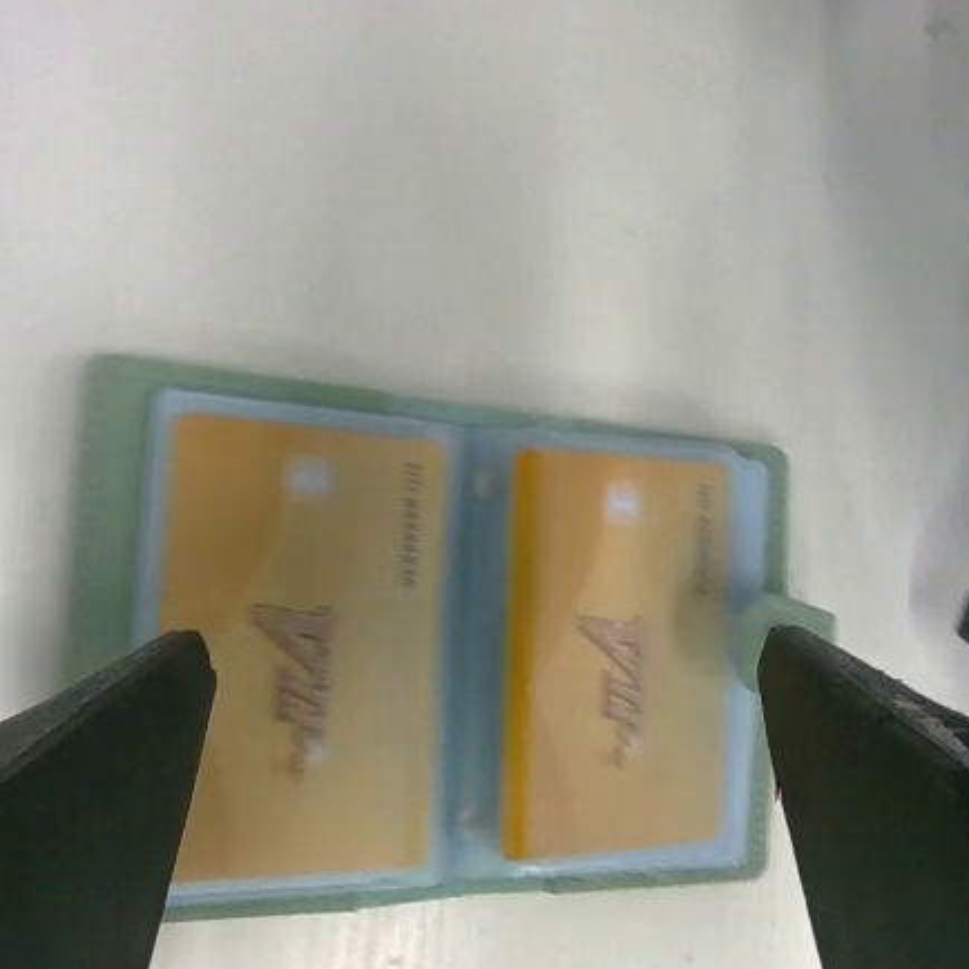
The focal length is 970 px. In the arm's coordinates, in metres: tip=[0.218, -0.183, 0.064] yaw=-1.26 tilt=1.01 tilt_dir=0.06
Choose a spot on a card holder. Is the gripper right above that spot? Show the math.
Card holder: at (465, 586)
Where the gripper would land: (404, 644)
Offset right in the image ≈ 0.013 m
Offset up in the image ≈ 0.012 m
Image right, in the arm's axes = (cos(yaw), sin(yaw)) = (cos(-1.26), sin(-1.26)) = (0.306, -0.952)
Image up, in the arm's axes = (-sin(yaw), cos(yaw)) = (0.952, 0.306)
Move = offset right × image right + offset up × image up = 0.013 × (0.306, -0.952) + 0.012 × (0.952, 0.306) = (0.015, -0.009) m
New position = tip + move = (0.218, -0.183) + (0.015, -0.009) = (0.233, -0.192) m
Distance to move = √(0.015² + (-0.009)²) = 0.017 m
Lined up (within 0.02 m)? 0.017 < 0.02, so yes
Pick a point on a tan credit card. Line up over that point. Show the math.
Tan credit card: at (302, 572)
Where the gripper would land: (404, 644)
Offset right in the image ≈ -0.020 m
Offset up in the image ≈ 0.014 m
Image right, in the arm's axes = (cos(yaw), sin(yaw)) = (cos(-1.26), sin(-1.26)) = (0.306, -0.952)
Image up, in the arm's axes = (-sin(yaw), cos(yaw)) = (0.952, 0.306)
Move = offset right × image right + offset up × image up = -0.020 × (0.306, -0.952) + 0.014 × (0.952, 0.306) = (0.007, 0.023) m
New position = tip + move = (0.218, -0.183) + (0.007, 0.023) = (0.225, -0.160) m
Distance to move = √(0.007² + 0.023²) = 0.024 m
Lined up before the move (within 0.02 m)? 0.024 ≥ 0.02, so no
